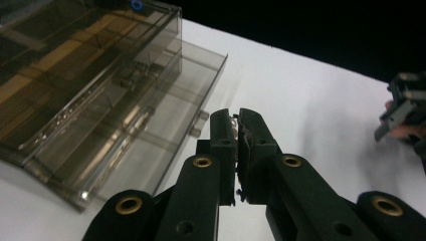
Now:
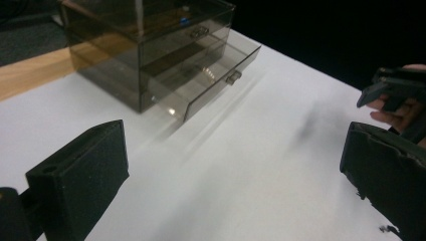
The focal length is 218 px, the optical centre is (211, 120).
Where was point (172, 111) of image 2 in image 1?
hidden
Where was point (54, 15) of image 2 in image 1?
out of view
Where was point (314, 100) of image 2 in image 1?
[307, 104]
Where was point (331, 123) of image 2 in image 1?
[332, 134]
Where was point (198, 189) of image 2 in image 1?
out of view
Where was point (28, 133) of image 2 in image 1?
out of view
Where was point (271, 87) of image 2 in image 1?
[252, 101]
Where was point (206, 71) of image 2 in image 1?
[165, 103]
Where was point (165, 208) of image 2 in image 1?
out of view
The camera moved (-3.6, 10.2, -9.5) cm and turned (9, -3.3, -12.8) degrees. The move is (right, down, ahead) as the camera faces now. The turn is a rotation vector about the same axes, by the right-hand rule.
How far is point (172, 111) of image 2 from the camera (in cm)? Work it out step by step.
Same point in image 1: hidden, so can't triangulate
Estimated depth ≈ 26.7 cm
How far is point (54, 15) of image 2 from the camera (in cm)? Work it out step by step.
Same point in image 1: out of view, so can't triangulate
Estimated depth ≈ 151.3 cm
